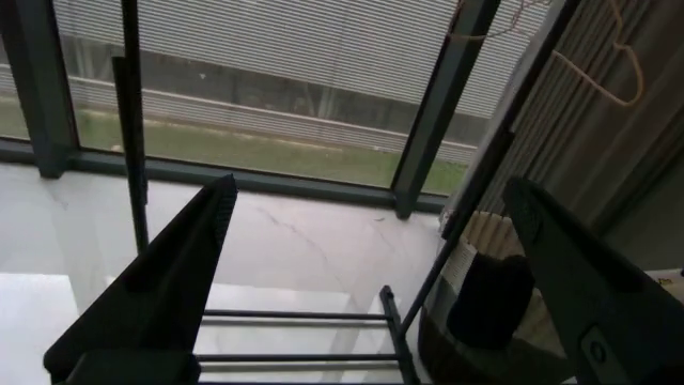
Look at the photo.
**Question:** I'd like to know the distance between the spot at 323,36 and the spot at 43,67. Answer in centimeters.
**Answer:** Best guess: 94 centimeters.

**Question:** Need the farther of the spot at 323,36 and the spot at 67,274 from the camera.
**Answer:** The spot at 323,36, by depth.

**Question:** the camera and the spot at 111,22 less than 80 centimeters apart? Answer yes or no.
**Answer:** no

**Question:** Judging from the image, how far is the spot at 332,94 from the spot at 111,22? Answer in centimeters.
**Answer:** approx 83 centimeters

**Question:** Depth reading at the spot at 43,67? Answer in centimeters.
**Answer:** Around 111 centimeters.

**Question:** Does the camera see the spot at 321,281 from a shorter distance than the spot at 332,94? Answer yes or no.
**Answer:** yes

